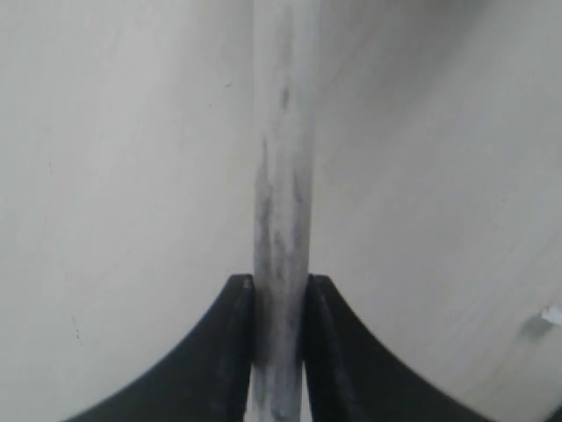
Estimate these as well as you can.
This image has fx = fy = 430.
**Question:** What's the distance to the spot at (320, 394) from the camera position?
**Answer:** 8.8cm.

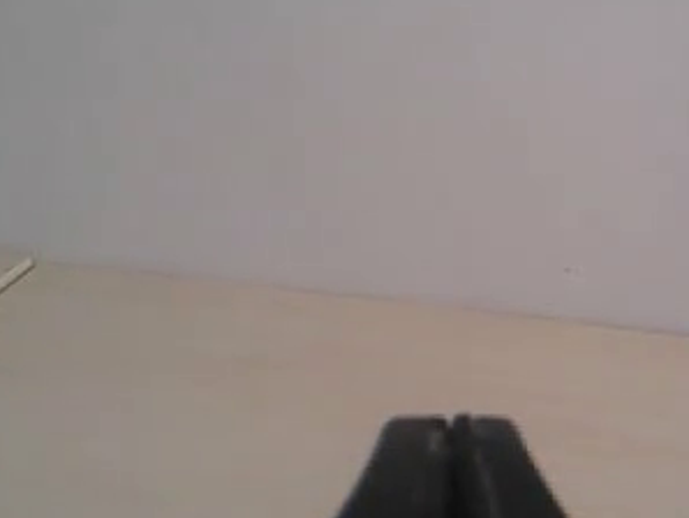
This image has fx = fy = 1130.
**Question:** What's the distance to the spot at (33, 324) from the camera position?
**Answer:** 69.1cm.

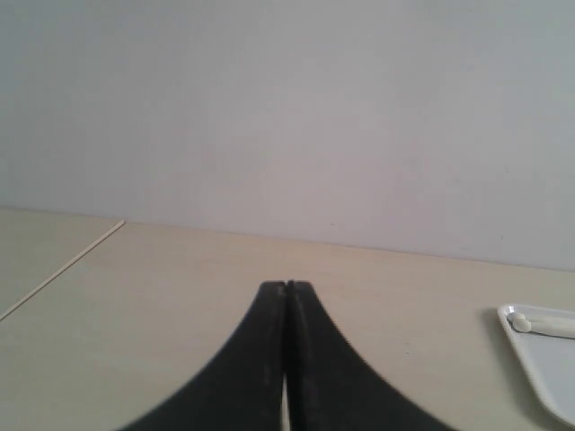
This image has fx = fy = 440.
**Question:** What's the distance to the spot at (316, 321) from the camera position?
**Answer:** 9.4cm.

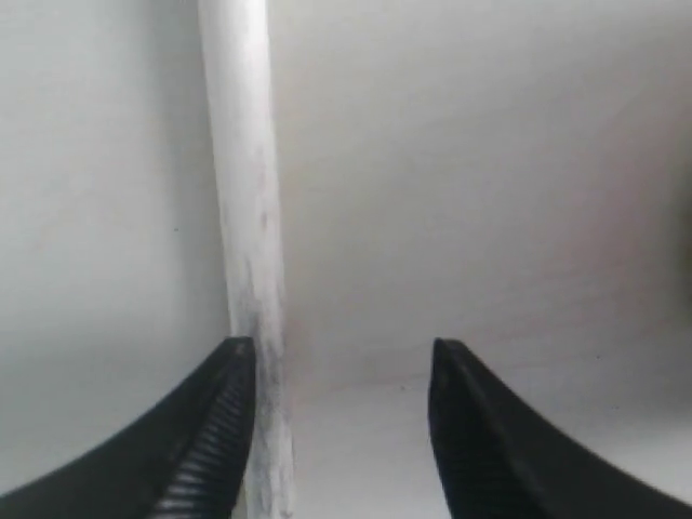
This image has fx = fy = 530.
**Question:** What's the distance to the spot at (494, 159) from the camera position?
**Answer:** 14.3cm.

